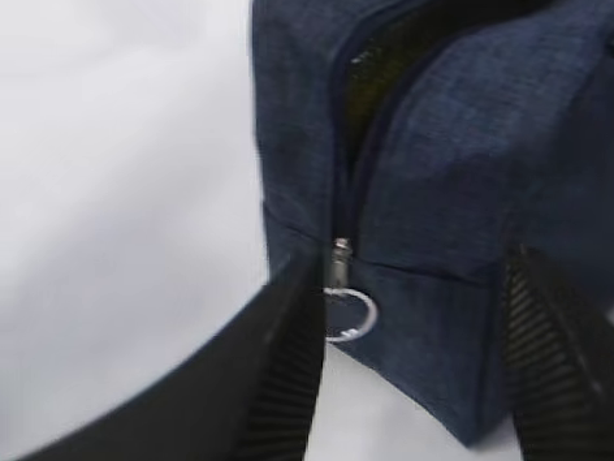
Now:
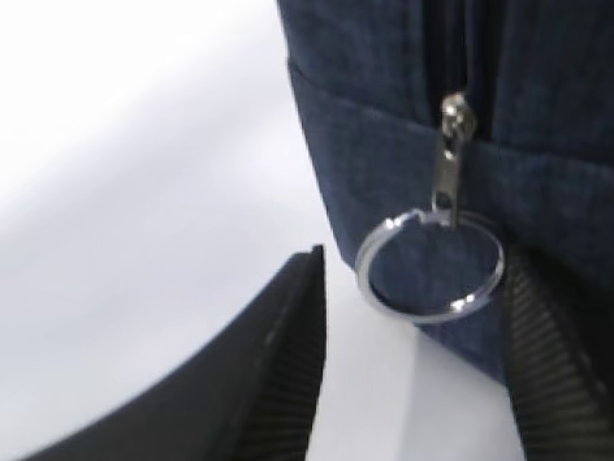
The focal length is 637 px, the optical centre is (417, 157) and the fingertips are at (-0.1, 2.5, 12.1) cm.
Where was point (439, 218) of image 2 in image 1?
[337, 291]
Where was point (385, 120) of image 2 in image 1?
[310, 242]
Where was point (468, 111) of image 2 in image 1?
[349, 245]
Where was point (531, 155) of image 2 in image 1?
[375, 266]
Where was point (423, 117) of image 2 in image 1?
[327, 243]
